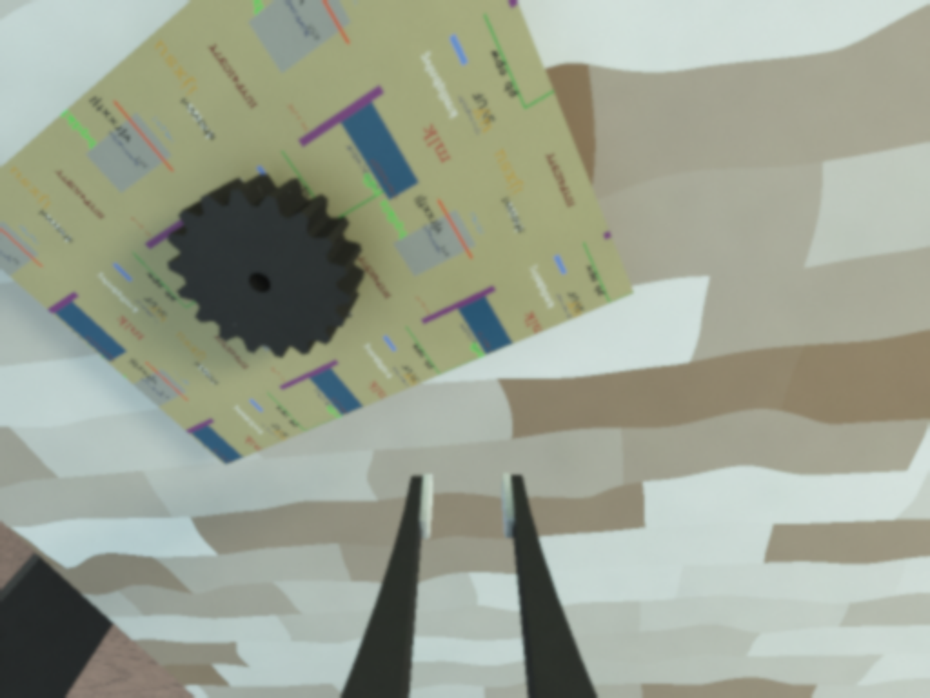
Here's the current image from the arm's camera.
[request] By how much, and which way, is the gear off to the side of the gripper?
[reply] Left: 5.0 cm
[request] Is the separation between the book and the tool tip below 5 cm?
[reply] No
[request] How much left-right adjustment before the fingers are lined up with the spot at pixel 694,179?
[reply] Right: 6.4 cm
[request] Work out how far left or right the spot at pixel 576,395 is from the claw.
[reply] Right: 4.1 cm
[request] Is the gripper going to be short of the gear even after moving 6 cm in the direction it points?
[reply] No
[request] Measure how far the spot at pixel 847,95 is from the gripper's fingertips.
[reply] About 14.2 cm
